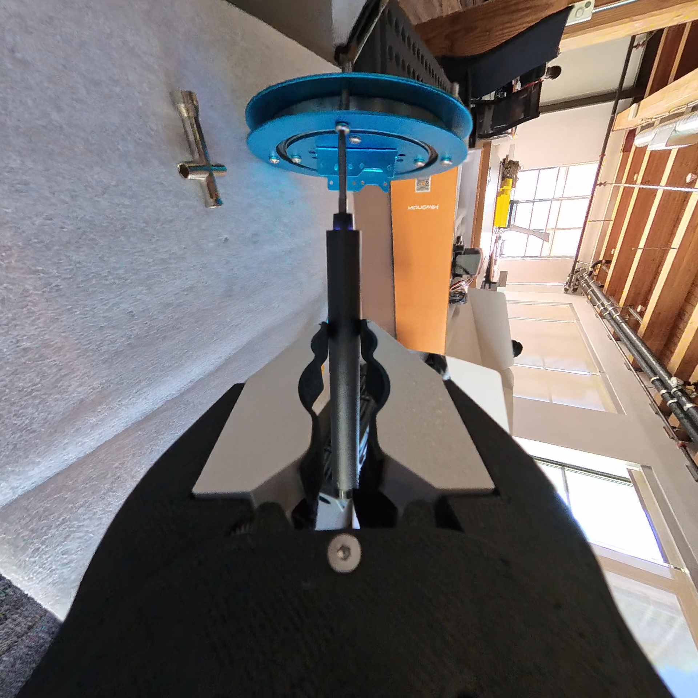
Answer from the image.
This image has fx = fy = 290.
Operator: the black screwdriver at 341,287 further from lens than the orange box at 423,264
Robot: No.
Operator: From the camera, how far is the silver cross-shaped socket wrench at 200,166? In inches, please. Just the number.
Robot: 5.4
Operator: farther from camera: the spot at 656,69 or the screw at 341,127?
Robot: spot at 656,69
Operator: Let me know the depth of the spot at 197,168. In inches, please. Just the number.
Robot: 5.4
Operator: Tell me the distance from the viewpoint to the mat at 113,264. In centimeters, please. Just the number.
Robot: 11.9
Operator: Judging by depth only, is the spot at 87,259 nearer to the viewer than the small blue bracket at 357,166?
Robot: Yes.
